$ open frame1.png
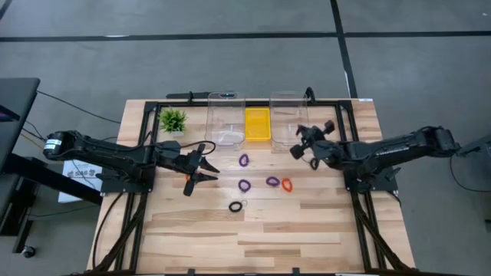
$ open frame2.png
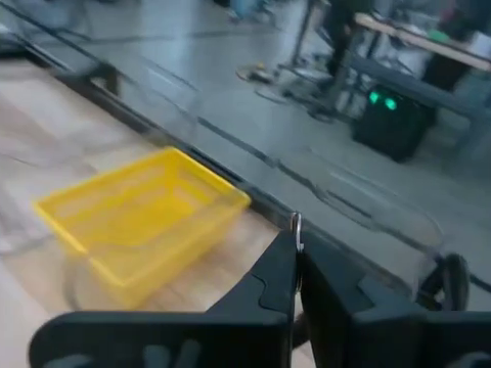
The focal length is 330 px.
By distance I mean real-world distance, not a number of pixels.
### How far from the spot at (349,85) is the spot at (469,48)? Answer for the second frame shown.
0.98 m.

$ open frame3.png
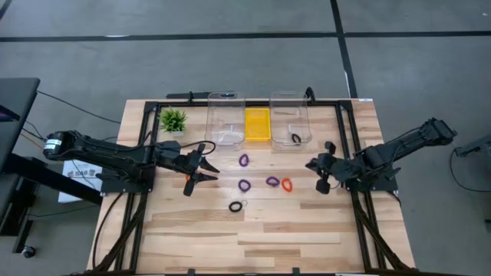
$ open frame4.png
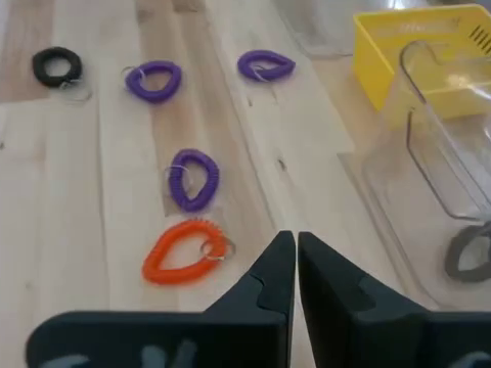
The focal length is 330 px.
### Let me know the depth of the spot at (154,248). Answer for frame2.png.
0.32 m.

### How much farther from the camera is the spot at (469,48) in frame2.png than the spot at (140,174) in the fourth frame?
1.79 m.

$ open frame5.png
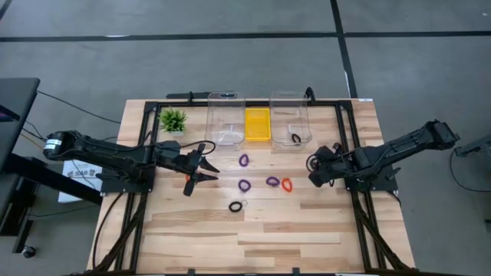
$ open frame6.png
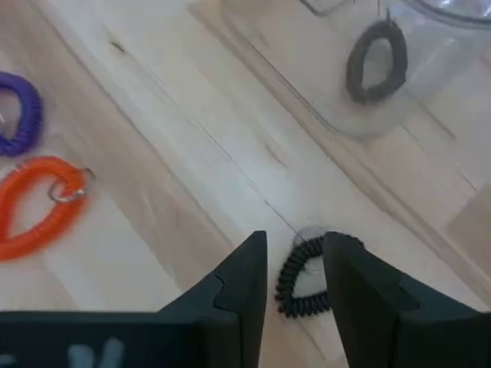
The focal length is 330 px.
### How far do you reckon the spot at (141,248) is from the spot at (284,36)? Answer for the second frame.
4.03 m.

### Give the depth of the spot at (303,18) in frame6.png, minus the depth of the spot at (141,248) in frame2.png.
-0.10 m.

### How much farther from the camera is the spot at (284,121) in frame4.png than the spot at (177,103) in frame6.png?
0.11 m.

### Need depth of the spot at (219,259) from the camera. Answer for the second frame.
0.33 m.

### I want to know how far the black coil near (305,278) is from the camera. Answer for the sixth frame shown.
0.17 m.

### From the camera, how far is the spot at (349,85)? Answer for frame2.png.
2.88 m.

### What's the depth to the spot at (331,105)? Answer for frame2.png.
2.96 m.

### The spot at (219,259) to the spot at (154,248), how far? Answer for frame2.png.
0.06 m.

